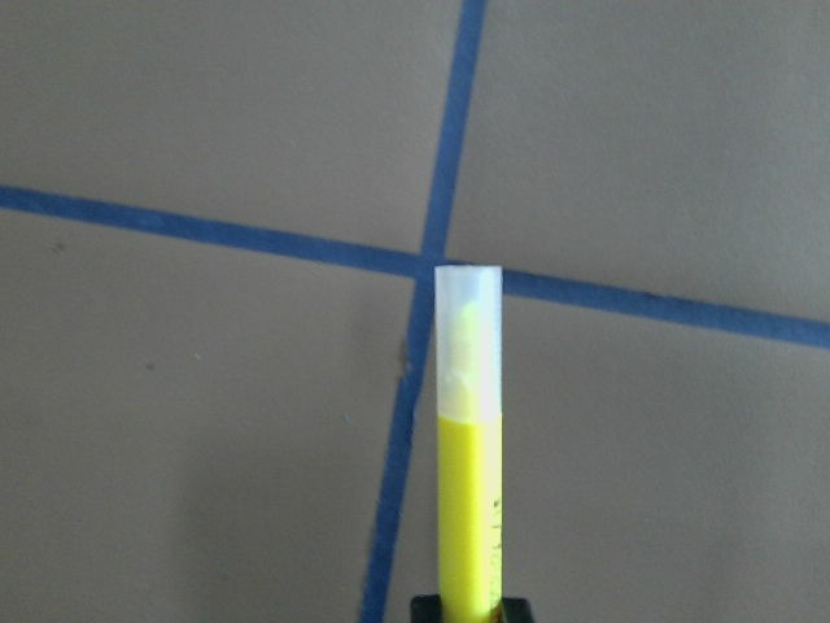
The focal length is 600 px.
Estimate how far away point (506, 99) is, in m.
0.250
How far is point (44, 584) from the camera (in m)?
0.254
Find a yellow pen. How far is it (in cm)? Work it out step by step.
Location: (468, 493)
Opposite edges: (437, 444), (502, 444)
Apparent span = 502 - 437 = 65 px
Real span: about 1.7 cm
Depth = focal length * real span / apparent span = 600 * 1.7 / 65 = 15.7 cm
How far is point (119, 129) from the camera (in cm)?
26.2
